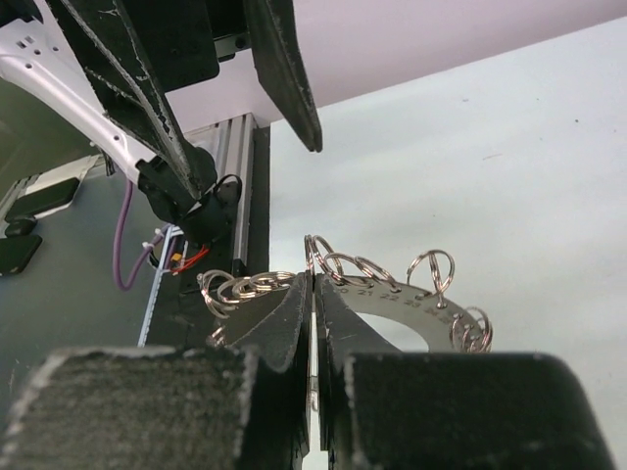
closest to cam between point (584, 58) and point (252, 368)?
=> point (252, 368)
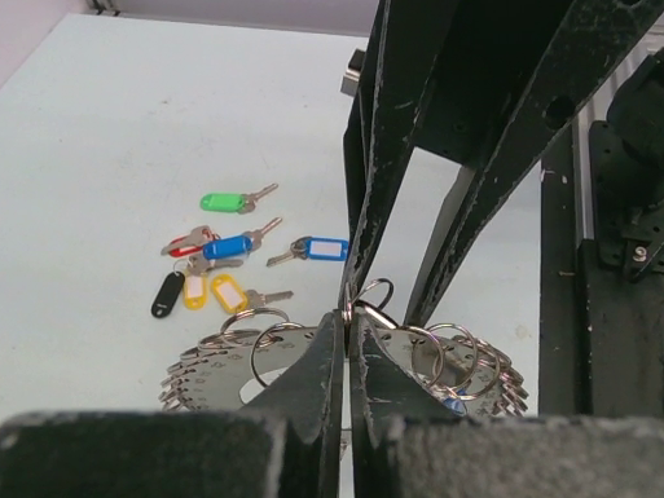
closest to cam between point (414, 272) and point (247, 176)?
=> point (414, 272)
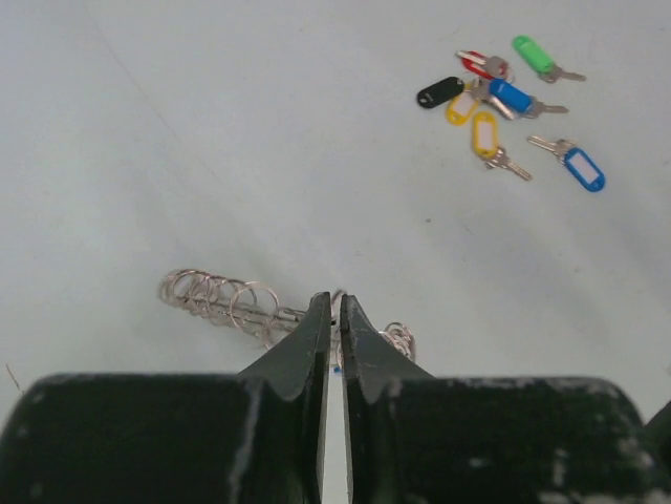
closest to cam between point (297, 96) and point (617, 20)?
=> point (297, 96)
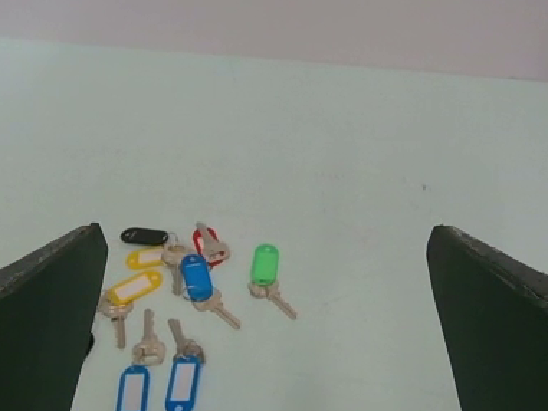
closest to cam between point (226, 63) and point (308, 127)?
=> point (308, 127)
